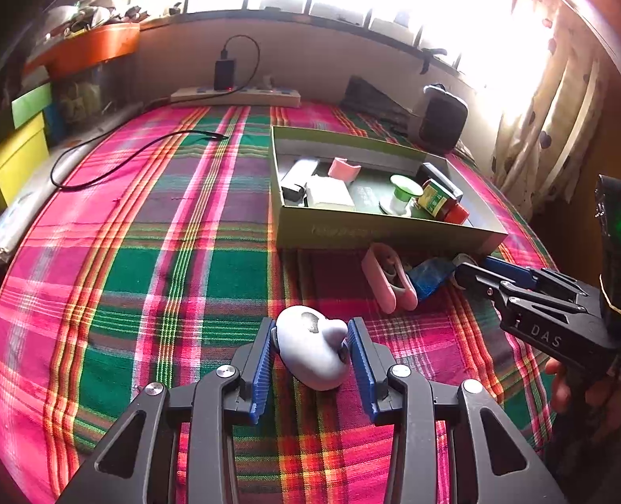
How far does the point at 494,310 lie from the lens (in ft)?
0.558

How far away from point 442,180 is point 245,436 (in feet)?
0.988

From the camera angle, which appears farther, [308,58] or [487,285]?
[308,58]

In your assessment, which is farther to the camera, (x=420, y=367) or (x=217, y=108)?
(x=217, y=108)

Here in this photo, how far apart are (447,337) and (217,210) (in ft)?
0.639

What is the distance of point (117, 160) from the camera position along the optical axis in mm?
209

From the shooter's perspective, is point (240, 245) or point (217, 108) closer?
point (240, 245)

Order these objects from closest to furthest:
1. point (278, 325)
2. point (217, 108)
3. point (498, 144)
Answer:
point (278, 325)
point (217, 108)
point (498, 144)

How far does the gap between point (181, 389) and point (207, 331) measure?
0.052 meters

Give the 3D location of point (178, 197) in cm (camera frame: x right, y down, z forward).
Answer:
(-11.3, -4.8, 18.4)

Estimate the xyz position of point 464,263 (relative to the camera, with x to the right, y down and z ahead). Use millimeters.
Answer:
(117, 8, 160)

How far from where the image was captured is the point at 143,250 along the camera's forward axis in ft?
0.465

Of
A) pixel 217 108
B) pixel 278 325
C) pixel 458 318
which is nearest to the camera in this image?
pixel 278 325

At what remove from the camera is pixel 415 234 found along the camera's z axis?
173mm

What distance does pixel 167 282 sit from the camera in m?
0.131

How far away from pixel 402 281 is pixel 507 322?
0.244 feet

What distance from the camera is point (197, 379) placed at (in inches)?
3.93

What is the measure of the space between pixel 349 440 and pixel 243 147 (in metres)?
0.286

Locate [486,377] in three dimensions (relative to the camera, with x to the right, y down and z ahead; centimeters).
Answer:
(12.8, 8.9, 12.5)

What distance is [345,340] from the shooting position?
10.7cm

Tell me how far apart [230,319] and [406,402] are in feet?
0.325

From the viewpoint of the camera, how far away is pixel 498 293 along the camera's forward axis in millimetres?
123

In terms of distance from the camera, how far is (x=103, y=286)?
11.6 centimetres
